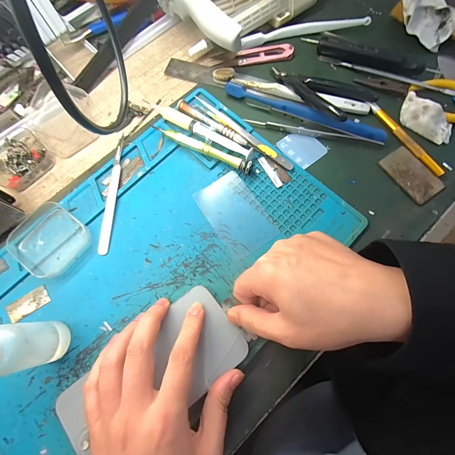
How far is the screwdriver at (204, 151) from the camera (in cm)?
28.7
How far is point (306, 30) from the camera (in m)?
0.33
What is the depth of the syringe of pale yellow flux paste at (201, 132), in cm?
29.4
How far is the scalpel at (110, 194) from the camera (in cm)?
27.9
